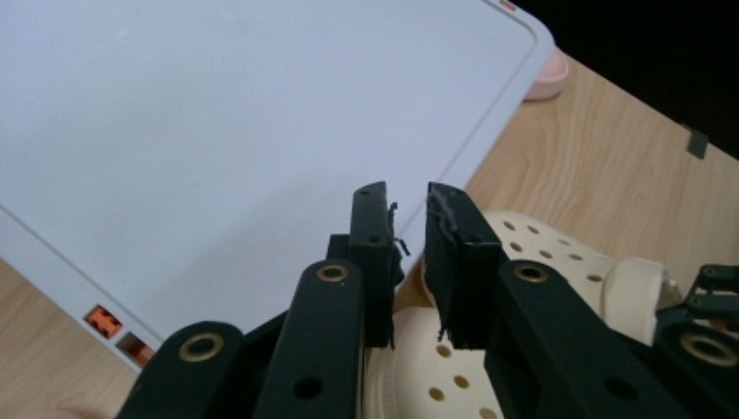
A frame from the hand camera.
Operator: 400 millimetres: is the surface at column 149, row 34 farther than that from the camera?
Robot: No.
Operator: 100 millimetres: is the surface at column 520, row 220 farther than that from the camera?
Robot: Yes.
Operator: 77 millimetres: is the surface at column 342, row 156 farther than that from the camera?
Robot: Yes.
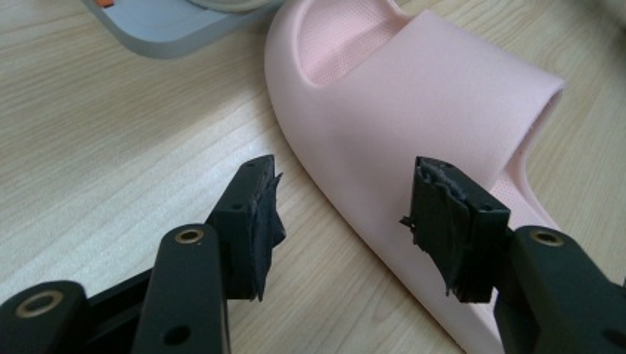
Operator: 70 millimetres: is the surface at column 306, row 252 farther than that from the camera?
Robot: Yes.
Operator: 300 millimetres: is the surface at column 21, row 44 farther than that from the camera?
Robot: No.
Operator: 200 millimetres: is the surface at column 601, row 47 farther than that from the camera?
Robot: Yes.
